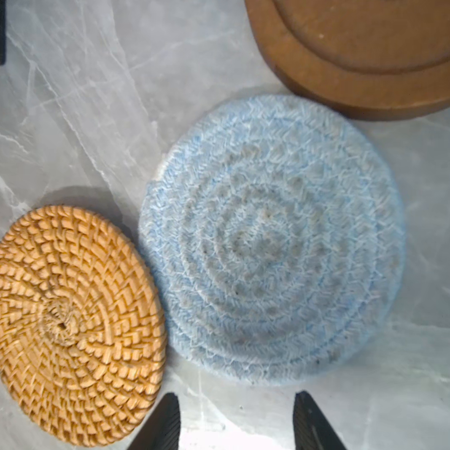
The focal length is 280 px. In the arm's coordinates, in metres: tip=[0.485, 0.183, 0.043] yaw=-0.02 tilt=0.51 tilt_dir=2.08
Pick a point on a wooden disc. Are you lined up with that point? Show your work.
Wooden disc: pixel (390, 58)
Spot straight below the gripper: (247, 375)
Gap right in the picture ≈ 0.050 m
Gap up in the picture ≈ 0.108 m
Picture right, in the arm's axes = (cos(yaw), sin(yaw)) = (cos(-0.02), sin(-0.02)) = (1.000, -0.020)
Picture up, in the arm's axes = (-sin(yaw), cos(yaw)) = (0.020, 1.000)
Move = gap right × picture right + gap up × picture up = 0.050 × (1.000, -0.020) + 0.108 × (0.020, 1.000) = (0.052, 0.107) m
New position = tip + move = (0.485, 0.183) + (0.052, 0.107) = (0.537, 0.290) m
Length of the move = √(0.052² + 0.107²) = 0.119 m
Lined up (within 0.02 m)? 0.119 ≥ 0.02, so no
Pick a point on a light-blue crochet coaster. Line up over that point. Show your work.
Light-blue crochet coaster: pixel (272, 233)
Spot straight below the gripper: (247, 375)
Gap right in the picture ≈ 0.009 m
Gap up in the picture ≈ 0.054 m
Picture right, in the arm's axes = (cos(yaw), sin(yaw)) = (cos(-0.02), sin(-0.02)) = (1.000, -0.020)
Picture up, in the arm's axes = (-sin(yaw), cos(yaw)) = (0.020, 1.000)
Move = gap right × picture right + gap up × picture up = 0.009 × (1.000, -0.020) + 0.054 × (0.020, 1.000) = (0.010, 0.054) m
New position = tip + move = (0.485, 0.183) + (0.010, 0.054) = (0.495, 0.237) m
Length of the move = √(0.010² + 0.054²) = 0.055 m
Already lined up (within 0.02 m)? 0.055 ≥ 0.02, so no
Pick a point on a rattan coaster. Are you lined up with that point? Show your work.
Rattan coaster: pixel (72, 308)
Spot straight below the gripper: (247, 375)
Gap right in the picture ≈ -0.083 m
Gap up in the picture ≈ 0.022 m
Picture right, in the arm's axes = (cos(yaw), sin(yaw)) = (cos(-0.02), sin(-0.02)) = (1.000, -0.020)
Picture up, in the arm's axes = (-sin(yaw), cos(yaw)) = (0.020, 1.000)
Move = gap right × picture right + gap up × picture up = -0.083 × (1.000, -0.020) + 0.022 × (0.020, 1.000) = (-0.083, 0.024) m
New position = tip + move = (0.485, 0.183) + (-0.083, 0.024) = (0.402, 0.207) m
Length of the move = √((-0.083)² + 0.024²) = 0.086 m
Lined up (within 0.02 m)? 0.086 ≥ 0.02, so no
